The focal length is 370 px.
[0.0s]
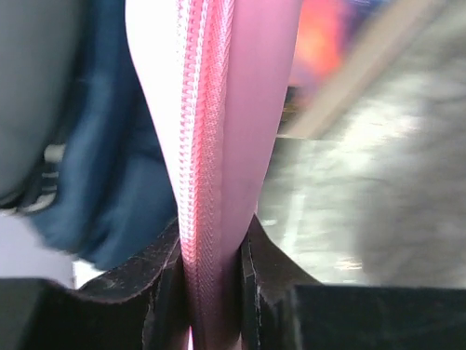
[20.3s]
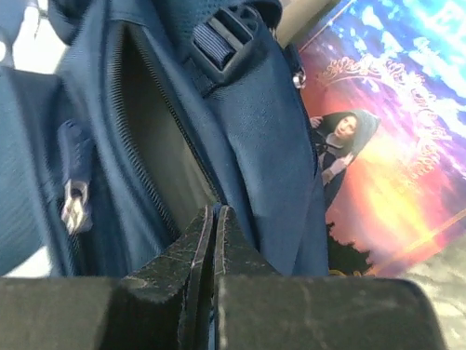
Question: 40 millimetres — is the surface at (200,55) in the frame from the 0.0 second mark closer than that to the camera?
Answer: No.

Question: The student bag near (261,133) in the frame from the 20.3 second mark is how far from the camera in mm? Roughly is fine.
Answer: 165 millimetres.

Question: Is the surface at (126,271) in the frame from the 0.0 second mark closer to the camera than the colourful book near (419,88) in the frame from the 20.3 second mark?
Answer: Yes.

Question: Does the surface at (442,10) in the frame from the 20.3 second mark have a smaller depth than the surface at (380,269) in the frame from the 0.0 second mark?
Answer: Yes.

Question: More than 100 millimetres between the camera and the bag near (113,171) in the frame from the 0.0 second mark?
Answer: Yes.

